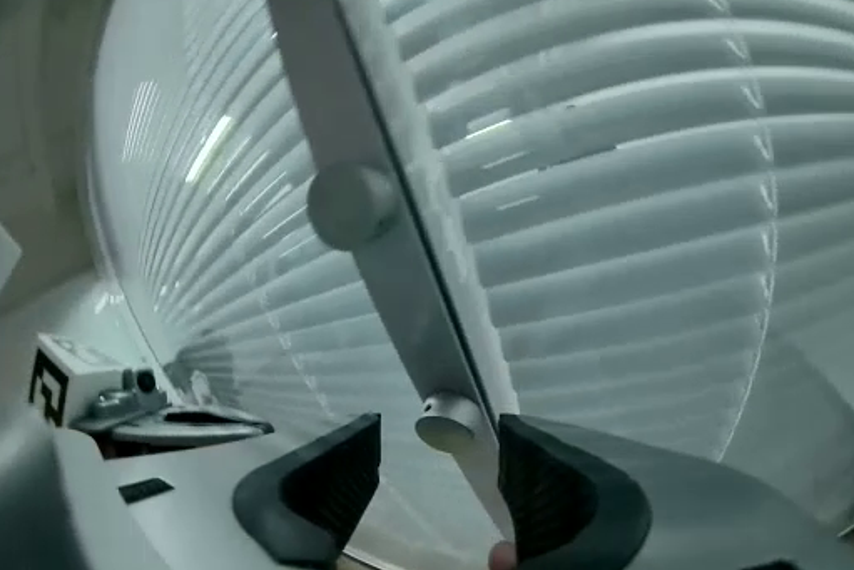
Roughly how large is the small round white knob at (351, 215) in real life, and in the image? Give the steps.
Physical size ≈ 3.4 cm
Opposite edges: (351, 162), (351, 249)
Size in the image = 249 - 162 = 87 px
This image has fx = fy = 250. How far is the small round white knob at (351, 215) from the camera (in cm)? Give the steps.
Depth = focal length × physical size / size in the image = 250 × 3.4 / 87 = 9.8 cm
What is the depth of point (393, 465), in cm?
22.8
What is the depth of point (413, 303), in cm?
11.4
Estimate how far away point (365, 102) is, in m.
0.09
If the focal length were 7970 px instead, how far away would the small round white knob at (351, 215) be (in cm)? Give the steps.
Depth = focal length × physical size / size in the image = 7970 × 3.4 / 87 = 311.5 cm
